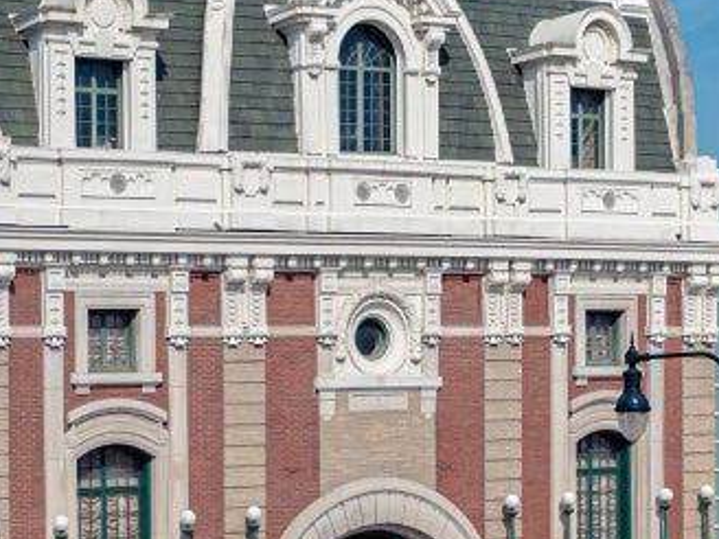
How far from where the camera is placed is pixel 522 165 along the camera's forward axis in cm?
4378

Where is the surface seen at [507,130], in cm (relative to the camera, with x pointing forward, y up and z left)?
(4387, 276, -294)

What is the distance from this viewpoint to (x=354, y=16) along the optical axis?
41582 millimetres

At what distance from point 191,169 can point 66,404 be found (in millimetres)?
4730

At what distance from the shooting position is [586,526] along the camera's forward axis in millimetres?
43900

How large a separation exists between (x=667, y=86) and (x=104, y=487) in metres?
14.7

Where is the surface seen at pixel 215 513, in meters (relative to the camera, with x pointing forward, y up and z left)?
(39.97, -4.41, 2.59)

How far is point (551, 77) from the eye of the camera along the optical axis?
4398cm

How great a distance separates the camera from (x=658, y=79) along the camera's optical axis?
150 ft

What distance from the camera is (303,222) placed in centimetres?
4061

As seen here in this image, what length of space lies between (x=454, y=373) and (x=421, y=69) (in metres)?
5.83

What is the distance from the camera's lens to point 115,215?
3915 cm

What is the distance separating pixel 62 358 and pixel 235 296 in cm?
335

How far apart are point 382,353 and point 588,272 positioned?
15.2 feet

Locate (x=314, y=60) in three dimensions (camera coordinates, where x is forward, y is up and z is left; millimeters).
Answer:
(41320, 3867, 815)

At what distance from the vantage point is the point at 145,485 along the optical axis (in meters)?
39.9

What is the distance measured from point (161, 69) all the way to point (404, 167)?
4810 millimetres

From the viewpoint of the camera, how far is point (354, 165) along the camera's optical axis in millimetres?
41087
